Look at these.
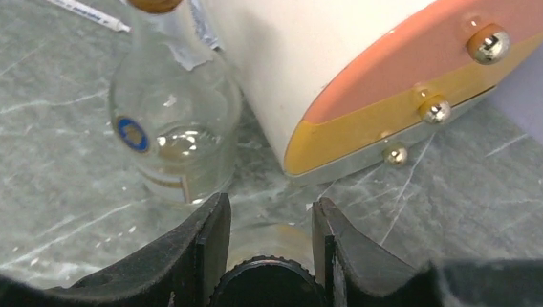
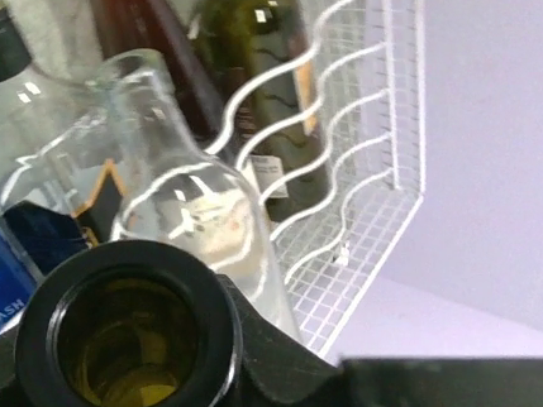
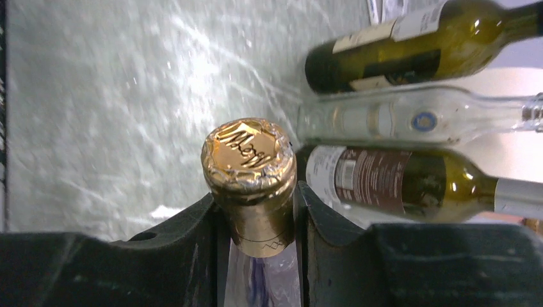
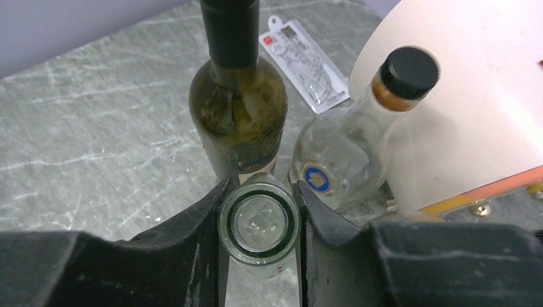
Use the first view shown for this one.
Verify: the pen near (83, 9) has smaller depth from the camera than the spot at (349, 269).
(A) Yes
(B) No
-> (B) No
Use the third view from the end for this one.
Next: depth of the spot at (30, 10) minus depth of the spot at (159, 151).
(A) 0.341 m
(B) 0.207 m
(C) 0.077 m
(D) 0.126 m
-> (C) 0.077 m
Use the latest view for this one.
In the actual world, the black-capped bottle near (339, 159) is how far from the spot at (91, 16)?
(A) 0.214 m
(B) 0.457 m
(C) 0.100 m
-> (B) 0.457 m
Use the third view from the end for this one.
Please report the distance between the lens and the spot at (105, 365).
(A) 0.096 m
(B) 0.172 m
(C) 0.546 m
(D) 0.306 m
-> (A) 0.096 m
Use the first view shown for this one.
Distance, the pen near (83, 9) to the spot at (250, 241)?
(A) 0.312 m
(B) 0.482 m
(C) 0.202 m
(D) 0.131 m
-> (A) 0.312 m
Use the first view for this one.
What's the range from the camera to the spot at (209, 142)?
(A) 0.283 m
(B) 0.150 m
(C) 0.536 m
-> (A) 0.283 m
